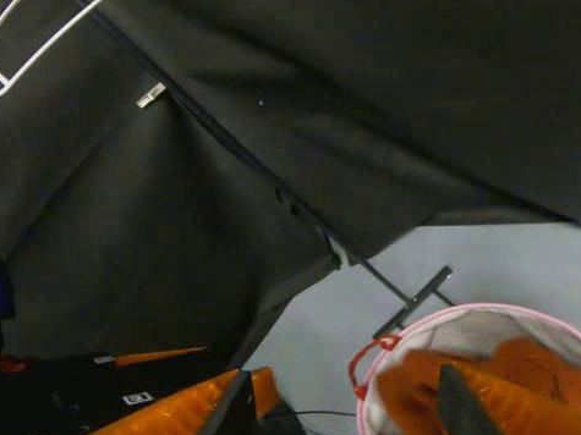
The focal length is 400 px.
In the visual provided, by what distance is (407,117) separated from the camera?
70.2 cm

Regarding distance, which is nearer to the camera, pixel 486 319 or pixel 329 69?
pixel 486 319

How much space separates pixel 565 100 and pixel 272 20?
522 millimetres

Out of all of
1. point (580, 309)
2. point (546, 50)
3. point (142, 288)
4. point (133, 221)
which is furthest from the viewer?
point (142, 288)

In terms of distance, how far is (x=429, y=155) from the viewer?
810 mm

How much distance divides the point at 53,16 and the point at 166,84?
0.34 metres

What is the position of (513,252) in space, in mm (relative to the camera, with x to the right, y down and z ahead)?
(632, 119, 987)

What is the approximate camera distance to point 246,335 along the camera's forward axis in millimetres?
1519

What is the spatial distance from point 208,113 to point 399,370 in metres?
0.70

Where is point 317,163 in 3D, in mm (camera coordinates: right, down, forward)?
(65, -153, 960)

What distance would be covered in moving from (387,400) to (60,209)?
0.91m

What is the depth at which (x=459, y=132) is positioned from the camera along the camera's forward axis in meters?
0.68

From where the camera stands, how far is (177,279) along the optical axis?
1199 millimetres

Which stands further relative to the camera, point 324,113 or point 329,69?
point 324,113

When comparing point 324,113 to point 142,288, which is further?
point 142,288

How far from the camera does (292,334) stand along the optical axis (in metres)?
1.33

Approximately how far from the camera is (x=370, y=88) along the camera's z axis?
66.8cm

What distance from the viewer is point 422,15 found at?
476 millimetres

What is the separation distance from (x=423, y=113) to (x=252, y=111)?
37.7cm

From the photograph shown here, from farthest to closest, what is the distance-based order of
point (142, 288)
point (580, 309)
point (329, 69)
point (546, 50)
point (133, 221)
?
point (142, 288) > point (133, 221) > point (580, 309) > point (329, 69) > point (546, 50)

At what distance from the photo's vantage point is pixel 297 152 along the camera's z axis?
93.4 cm

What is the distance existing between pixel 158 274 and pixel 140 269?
0.208ft

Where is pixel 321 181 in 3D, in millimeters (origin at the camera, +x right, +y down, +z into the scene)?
(78, -106, 1009)
